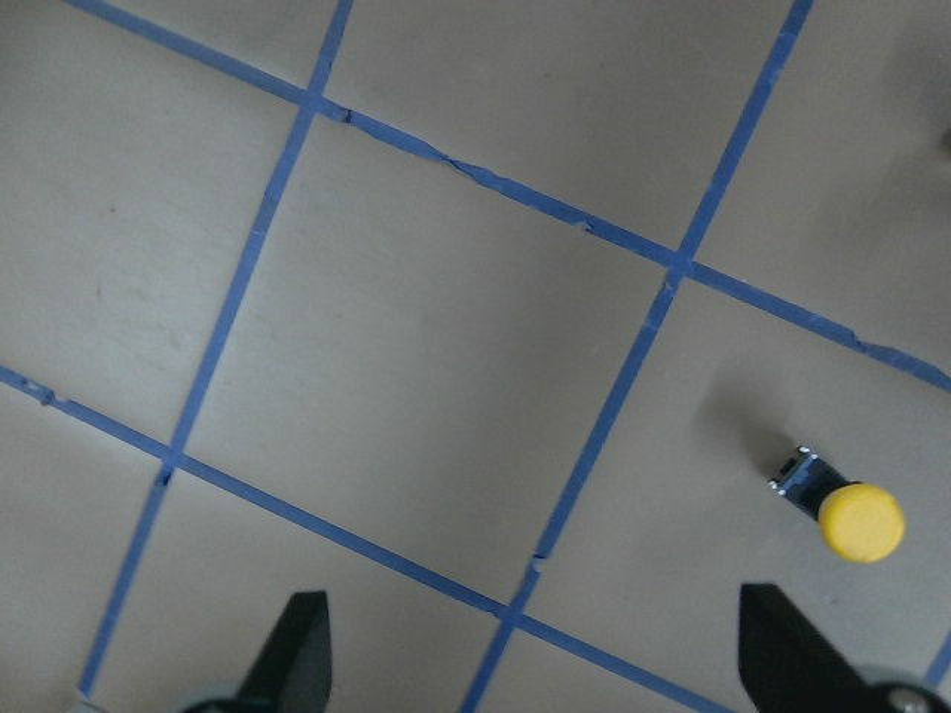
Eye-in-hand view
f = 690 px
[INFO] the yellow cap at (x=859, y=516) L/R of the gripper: right
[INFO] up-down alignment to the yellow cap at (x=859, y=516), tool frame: 3.5 cm down
